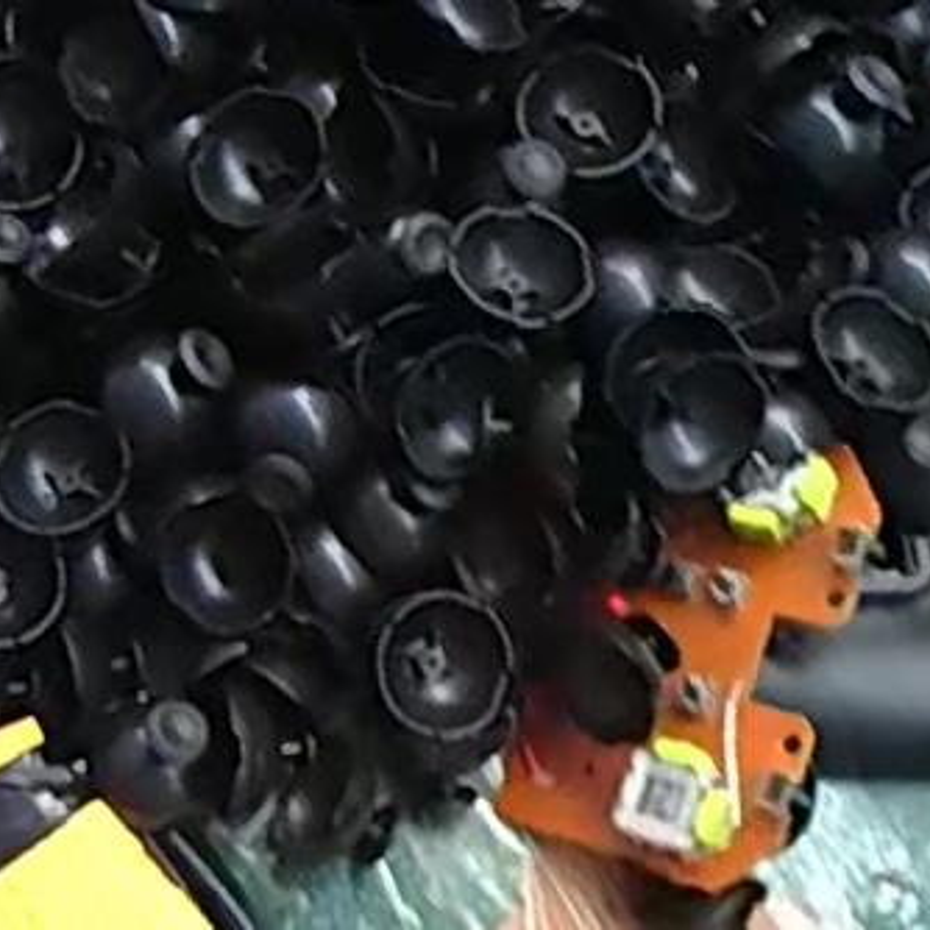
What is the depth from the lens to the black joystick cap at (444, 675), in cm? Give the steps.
Edges: (444, 589), (444, 742)
True size across the view ≈ 3.0 cm
Apparent size = 742 - 589 = 153 px
Focal length ≈ 1550 px
Distance from the camera = focal length * true size / apparent size = 1550 * 3.0 / 153 = 30.4 cm
